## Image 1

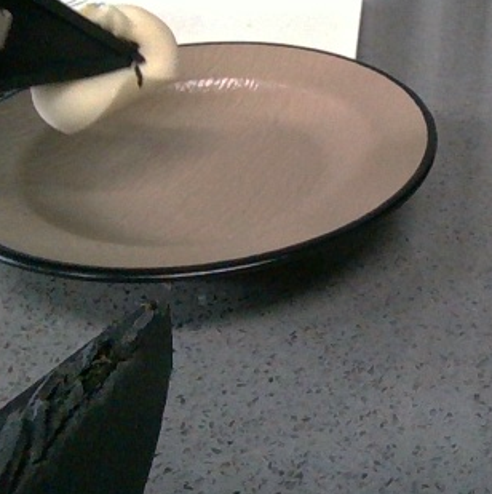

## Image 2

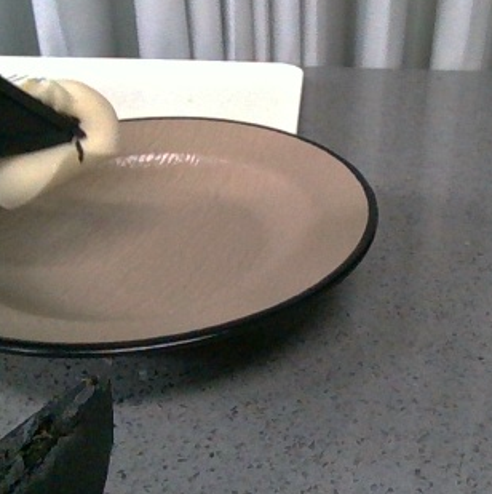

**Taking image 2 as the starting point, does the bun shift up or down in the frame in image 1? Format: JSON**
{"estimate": "up"}

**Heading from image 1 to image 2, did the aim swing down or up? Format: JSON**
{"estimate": "up"}

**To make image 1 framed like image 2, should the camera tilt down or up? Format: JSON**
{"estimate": "up"}

